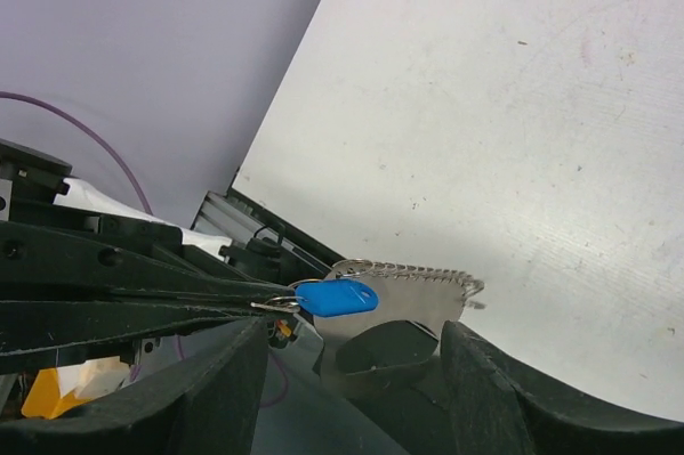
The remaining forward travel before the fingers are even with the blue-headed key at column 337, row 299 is 51 mm.
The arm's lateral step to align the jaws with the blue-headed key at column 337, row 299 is 9 mm left.
